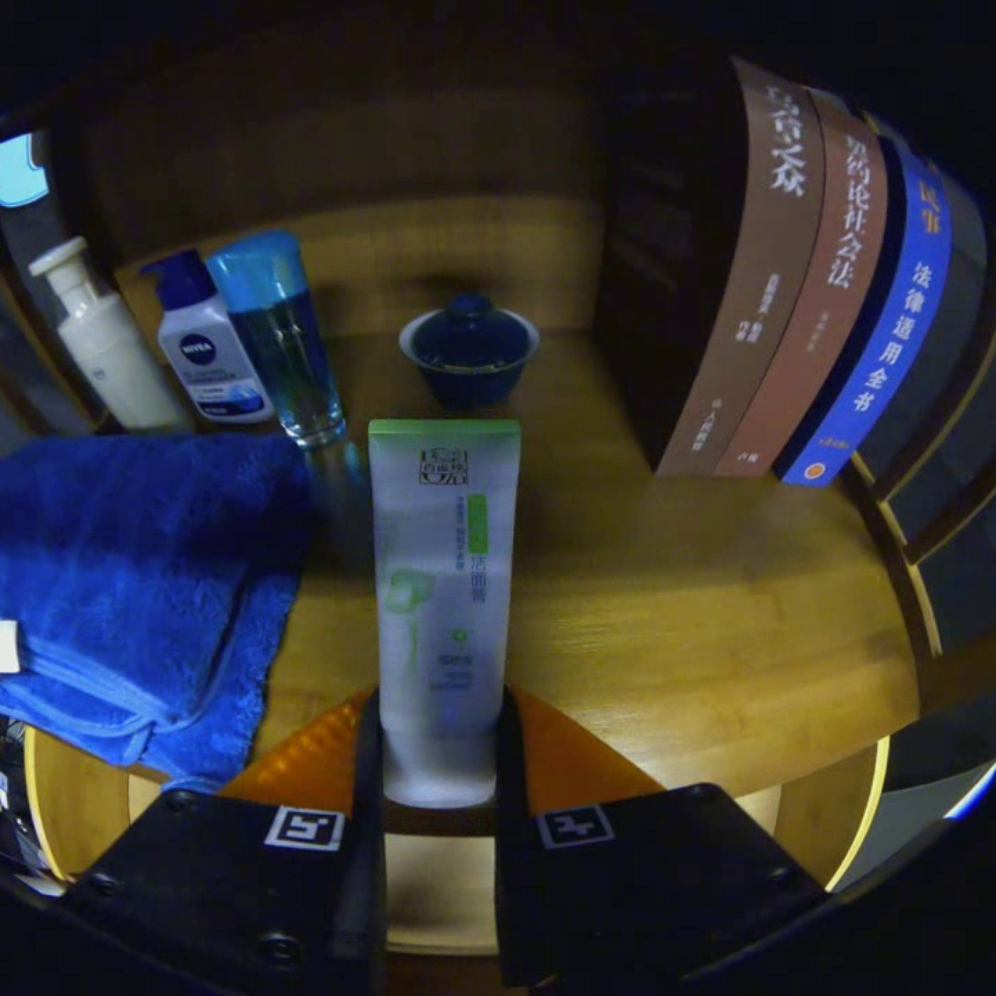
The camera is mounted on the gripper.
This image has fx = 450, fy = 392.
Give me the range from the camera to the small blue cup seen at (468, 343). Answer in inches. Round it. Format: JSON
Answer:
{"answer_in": 8}
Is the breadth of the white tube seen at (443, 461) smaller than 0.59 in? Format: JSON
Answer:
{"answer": false}
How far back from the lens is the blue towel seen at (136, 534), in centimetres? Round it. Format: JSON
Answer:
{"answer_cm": 14}
